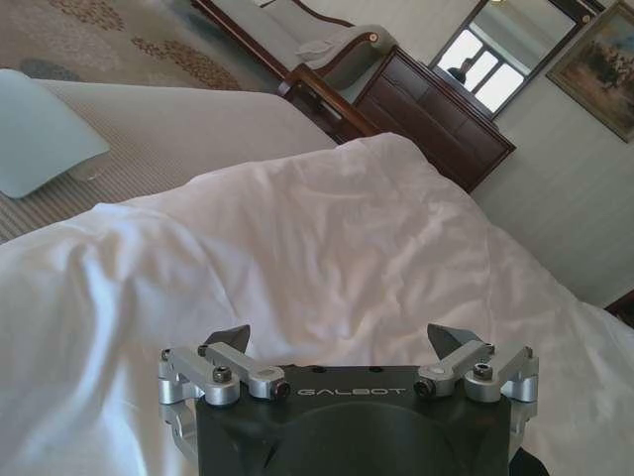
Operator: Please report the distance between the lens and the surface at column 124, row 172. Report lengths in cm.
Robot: 68.0 cm.
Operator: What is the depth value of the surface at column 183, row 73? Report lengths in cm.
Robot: Close to 232.7 cm.
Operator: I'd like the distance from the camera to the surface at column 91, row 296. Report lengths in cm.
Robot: I'd say 25.6 cm.
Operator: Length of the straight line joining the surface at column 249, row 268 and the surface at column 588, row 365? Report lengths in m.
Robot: Straight line: 0.934 m.
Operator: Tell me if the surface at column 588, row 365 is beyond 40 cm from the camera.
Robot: Yes
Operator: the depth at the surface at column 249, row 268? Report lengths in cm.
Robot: Roughly 37.5 cm from the viewpoint.
